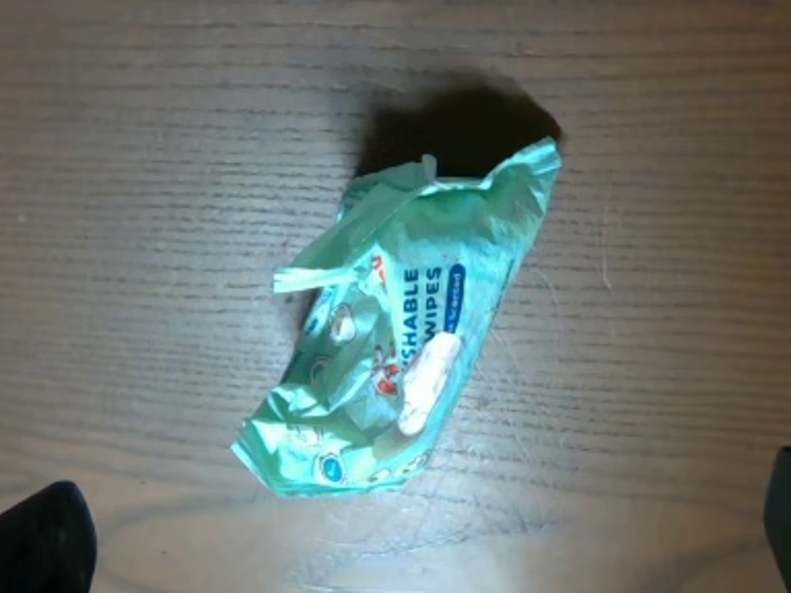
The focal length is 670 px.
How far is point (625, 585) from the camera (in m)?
0.262
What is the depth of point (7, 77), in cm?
18.9
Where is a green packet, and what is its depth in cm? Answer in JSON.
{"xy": [410, 266], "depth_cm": 15.5}
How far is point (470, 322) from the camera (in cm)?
17.0
